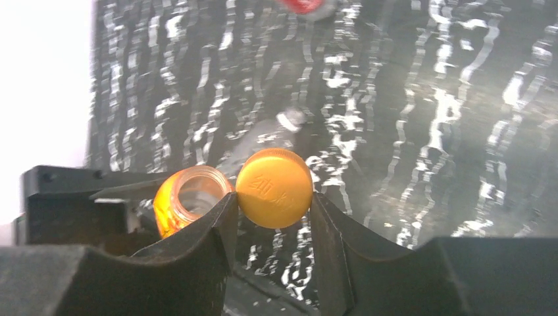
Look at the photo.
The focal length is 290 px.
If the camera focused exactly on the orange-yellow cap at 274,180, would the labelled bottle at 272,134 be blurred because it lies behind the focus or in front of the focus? Behind the focus.
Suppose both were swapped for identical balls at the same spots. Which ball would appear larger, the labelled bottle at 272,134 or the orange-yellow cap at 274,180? The orange-yellow cap.
